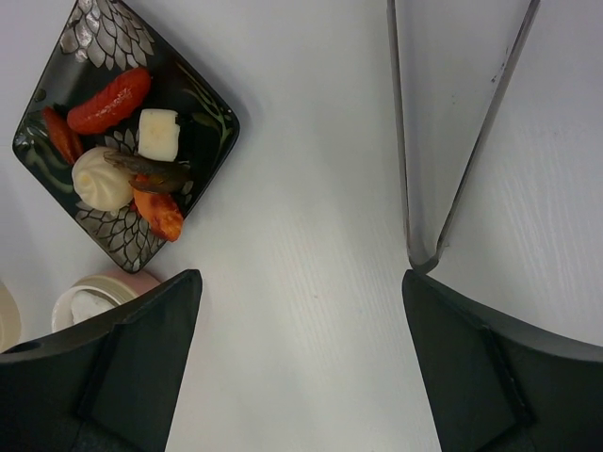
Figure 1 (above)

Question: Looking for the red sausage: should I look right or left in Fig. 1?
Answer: Left

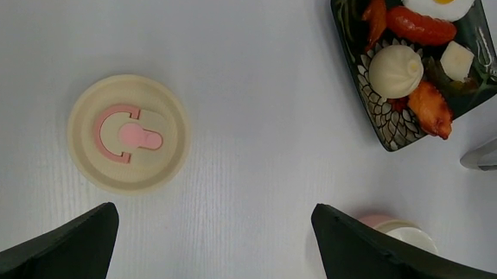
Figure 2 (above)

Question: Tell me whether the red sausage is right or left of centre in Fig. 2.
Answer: Right

